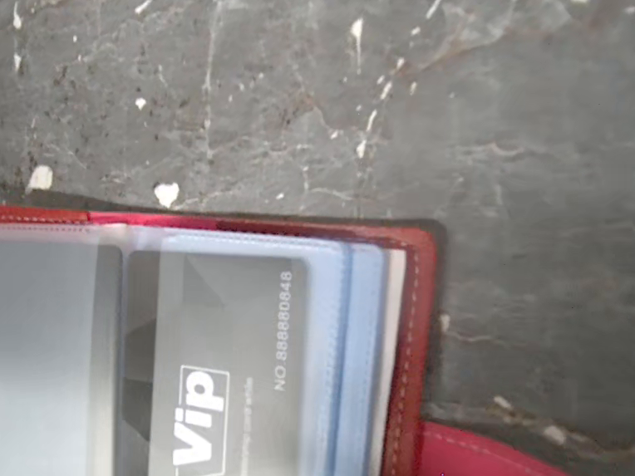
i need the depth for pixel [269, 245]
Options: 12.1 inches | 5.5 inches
5.5 inches
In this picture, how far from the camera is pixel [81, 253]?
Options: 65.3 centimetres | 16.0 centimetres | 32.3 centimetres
16.0 centimetres
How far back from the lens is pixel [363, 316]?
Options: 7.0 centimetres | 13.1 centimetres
13.1 centimetres
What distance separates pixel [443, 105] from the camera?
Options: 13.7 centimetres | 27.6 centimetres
13.7 centimetres
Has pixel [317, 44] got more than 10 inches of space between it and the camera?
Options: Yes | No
No
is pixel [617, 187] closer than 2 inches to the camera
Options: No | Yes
No
